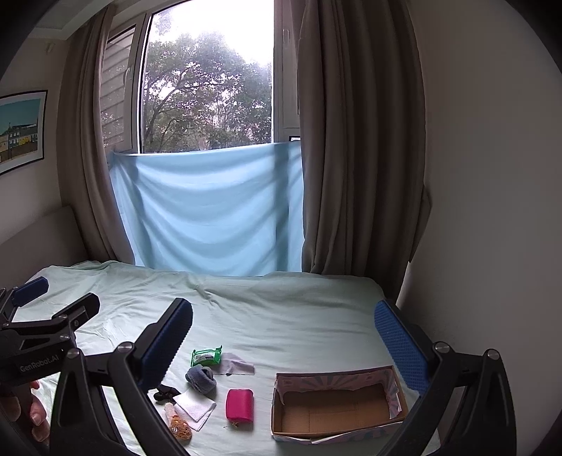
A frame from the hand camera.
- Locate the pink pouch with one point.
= (240, 404)
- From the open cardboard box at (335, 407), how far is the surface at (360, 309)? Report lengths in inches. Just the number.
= 16.1
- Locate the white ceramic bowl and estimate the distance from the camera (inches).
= no white ceramic bowl in this image
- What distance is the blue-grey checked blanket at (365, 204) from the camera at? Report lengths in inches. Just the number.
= blue-grey checked blanket not visible
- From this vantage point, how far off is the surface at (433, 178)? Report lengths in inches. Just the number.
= 27.2
